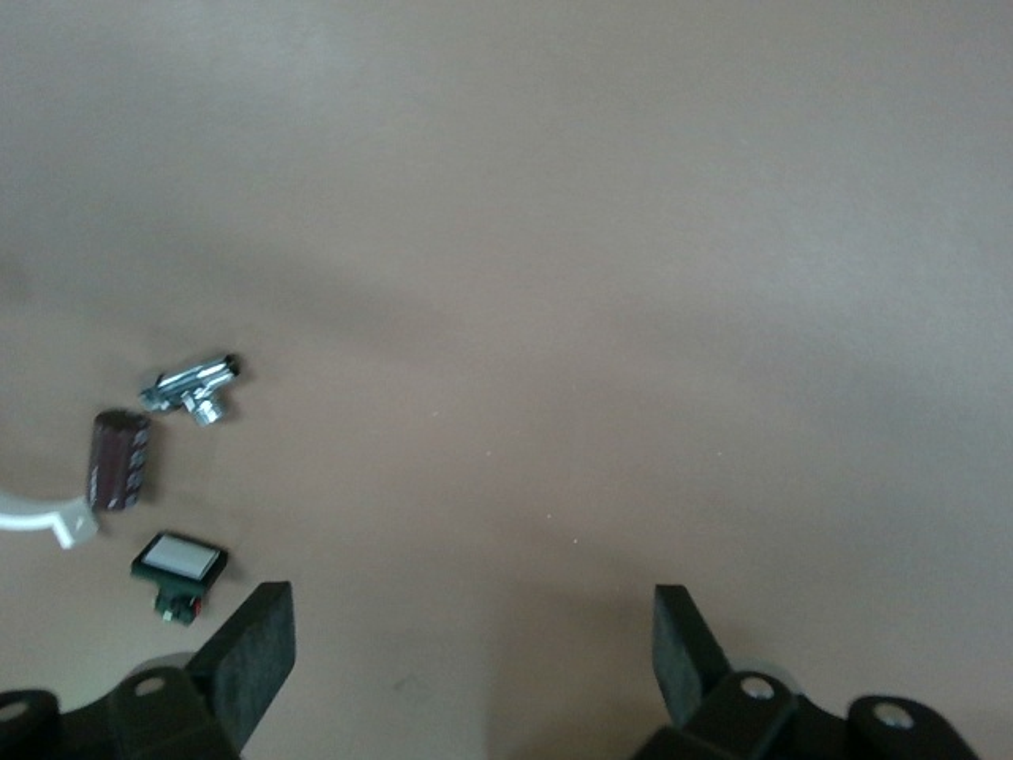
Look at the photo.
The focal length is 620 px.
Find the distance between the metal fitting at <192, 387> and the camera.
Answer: 369 mm.
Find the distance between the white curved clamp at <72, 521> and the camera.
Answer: 402 mm.
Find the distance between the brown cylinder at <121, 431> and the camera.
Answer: 375 mm.
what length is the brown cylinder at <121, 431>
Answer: 66 mm.
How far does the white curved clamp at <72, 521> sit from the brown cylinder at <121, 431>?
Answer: 84 mm.
